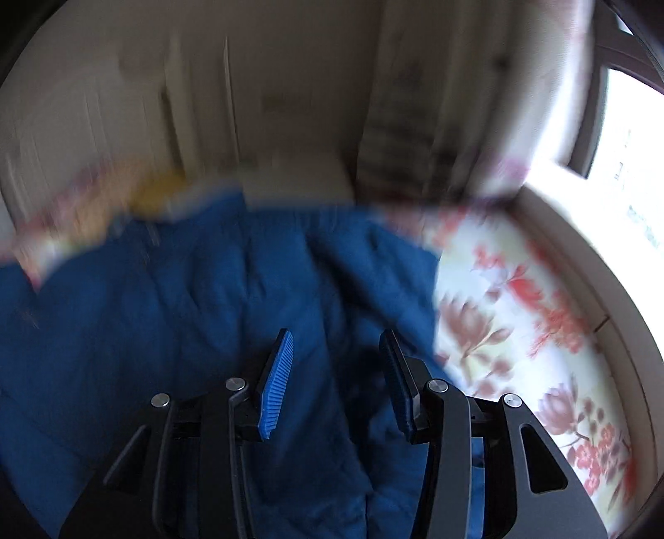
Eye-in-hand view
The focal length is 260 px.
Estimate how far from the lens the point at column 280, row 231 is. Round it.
0.21 m.
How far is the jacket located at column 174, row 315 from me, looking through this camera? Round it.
0.15 m.
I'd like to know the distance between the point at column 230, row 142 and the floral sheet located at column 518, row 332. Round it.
1.00 m.
